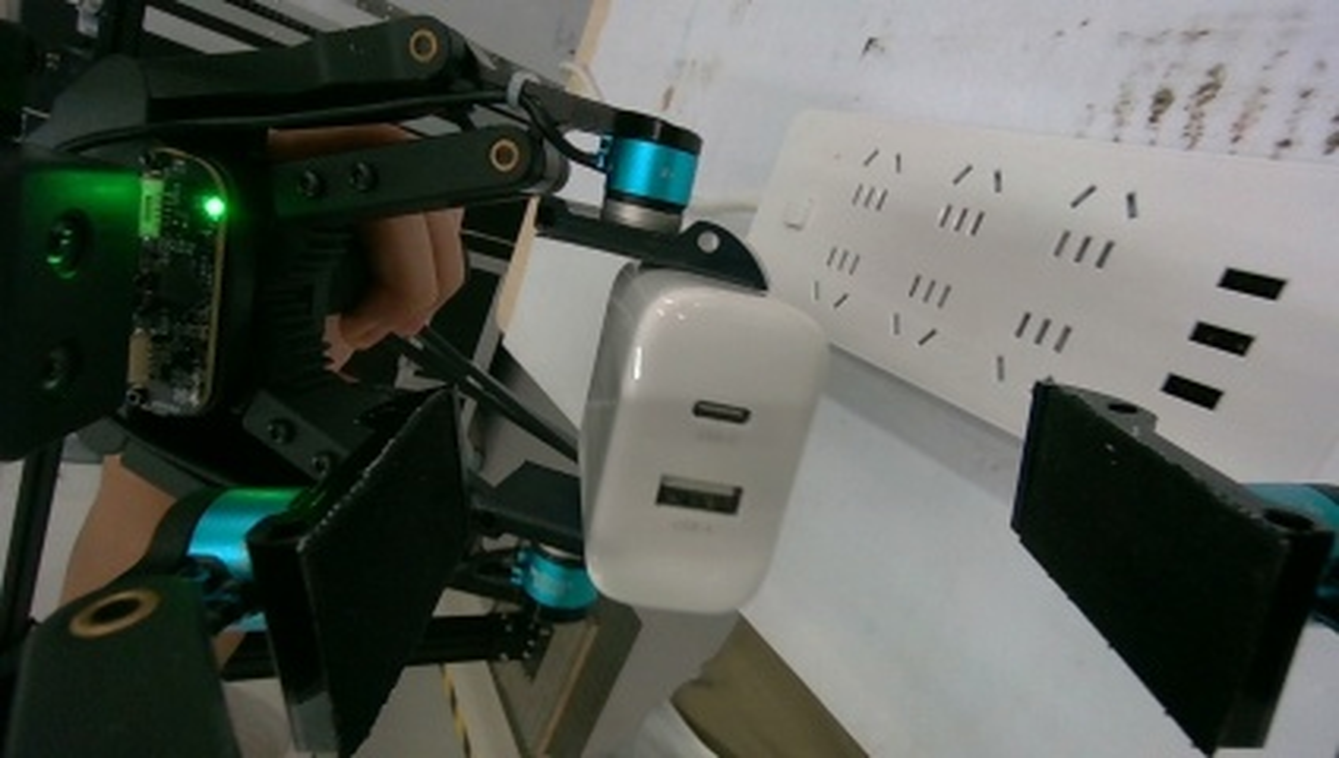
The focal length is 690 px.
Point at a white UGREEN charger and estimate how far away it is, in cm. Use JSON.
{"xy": [712, 355], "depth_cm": 7.4}
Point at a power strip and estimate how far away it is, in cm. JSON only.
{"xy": [996, 260], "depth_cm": 21.3}
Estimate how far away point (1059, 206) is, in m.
0.200
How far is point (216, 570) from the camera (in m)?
0.083
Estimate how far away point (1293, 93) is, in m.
0.183
